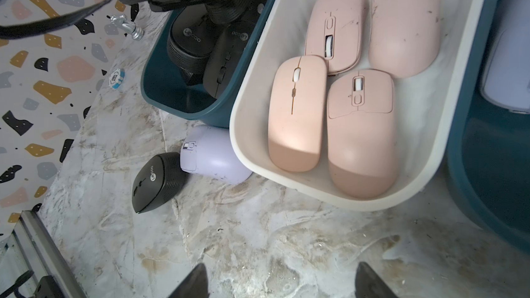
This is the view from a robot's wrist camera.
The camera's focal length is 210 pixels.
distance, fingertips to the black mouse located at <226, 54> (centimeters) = 21
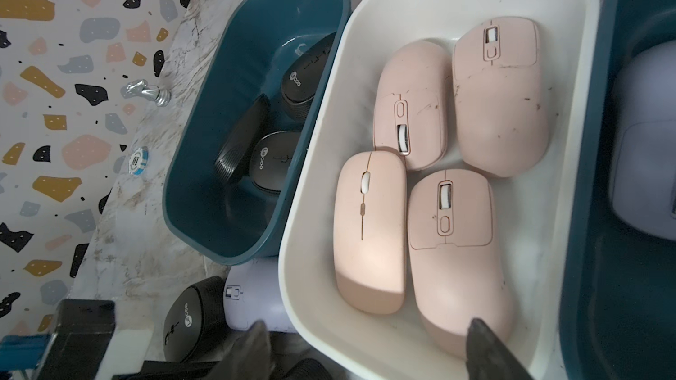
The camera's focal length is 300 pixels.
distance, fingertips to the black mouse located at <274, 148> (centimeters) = 22
